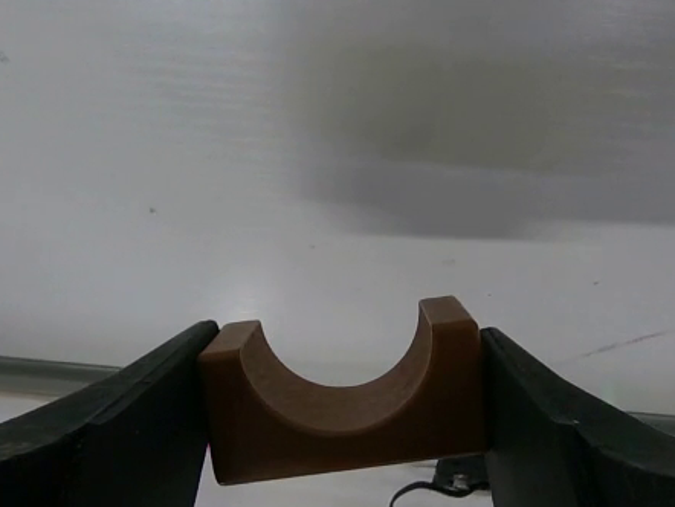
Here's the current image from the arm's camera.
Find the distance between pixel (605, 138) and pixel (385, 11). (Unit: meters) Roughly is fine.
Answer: about 0.06 m
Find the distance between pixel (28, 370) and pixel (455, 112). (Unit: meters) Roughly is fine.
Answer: about 0.29 m
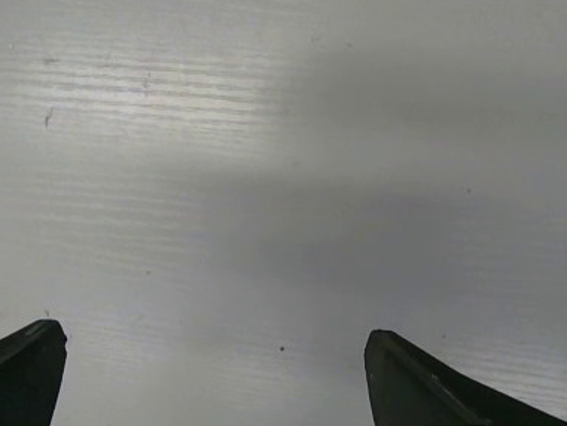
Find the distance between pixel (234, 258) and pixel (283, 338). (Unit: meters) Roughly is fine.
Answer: about 0.05 m
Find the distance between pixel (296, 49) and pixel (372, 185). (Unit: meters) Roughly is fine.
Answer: about 0.07 m
